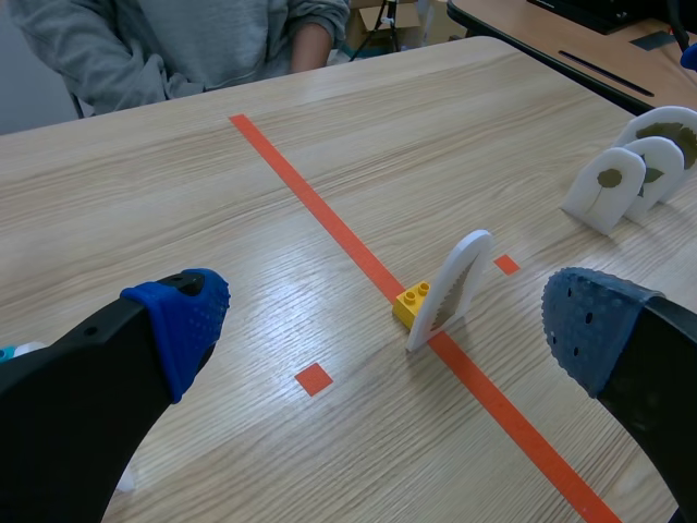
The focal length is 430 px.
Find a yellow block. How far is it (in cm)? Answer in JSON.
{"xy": [407, 304], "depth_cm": 33.6}
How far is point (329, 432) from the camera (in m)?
0.285
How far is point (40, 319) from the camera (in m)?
0.309
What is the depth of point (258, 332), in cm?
32.5
